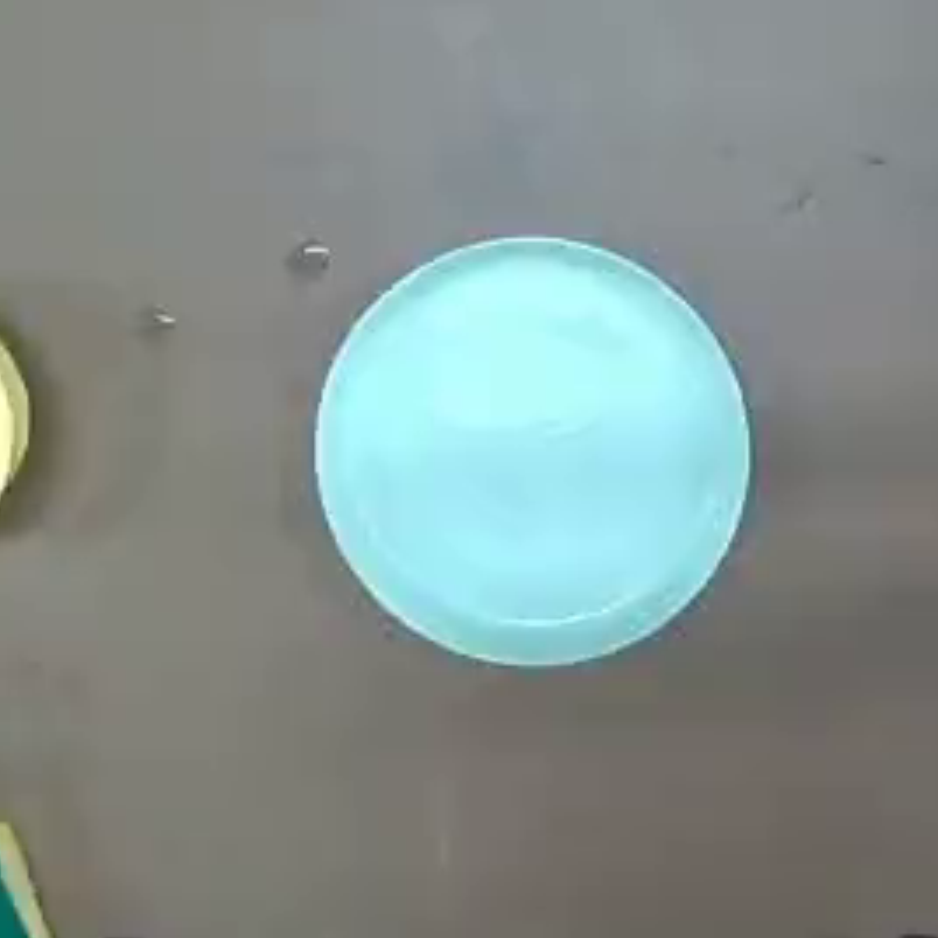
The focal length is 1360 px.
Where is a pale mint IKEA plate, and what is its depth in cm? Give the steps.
Pixel: (526, 425)
Edge pixels: (316, 453), (750, 453)
Span in the image = 750 - 316 = 434 px
Physical span: about 18.5 cm
Distance from the camera = focal length * physical span / span in the image = 1360 * 18.5 / 434 = 58.0 cm
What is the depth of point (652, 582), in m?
0.596
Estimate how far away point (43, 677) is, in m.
0.620
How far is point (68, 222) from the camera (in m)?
0.574
